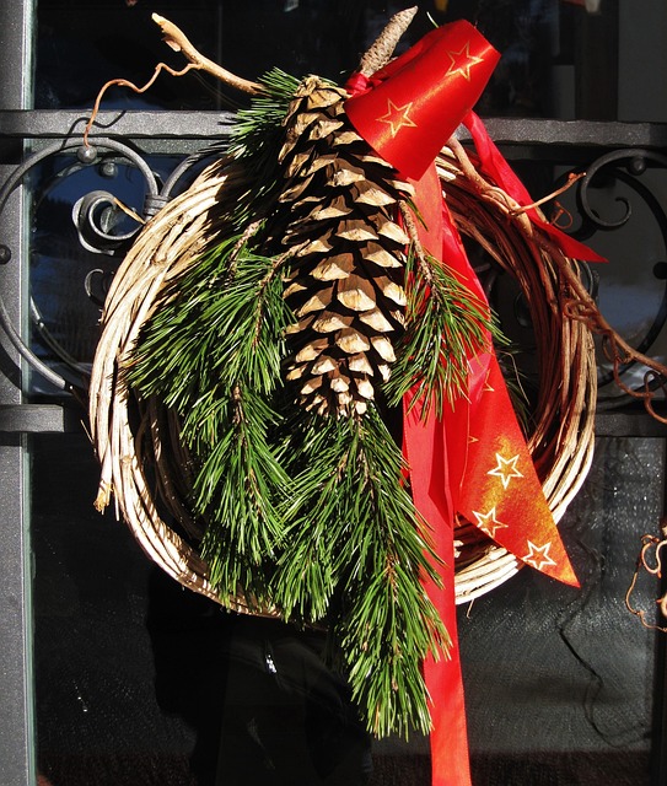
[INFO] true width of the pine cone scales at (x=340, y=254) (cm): 6.7
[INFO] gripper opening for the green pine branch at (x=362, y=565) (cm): 9.8
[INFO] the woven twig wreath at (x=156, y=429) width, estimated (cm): 33.2
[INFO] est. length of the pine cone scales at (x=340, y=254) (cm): 19.8
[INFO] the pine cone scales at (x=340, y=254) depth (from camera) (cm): 79.9
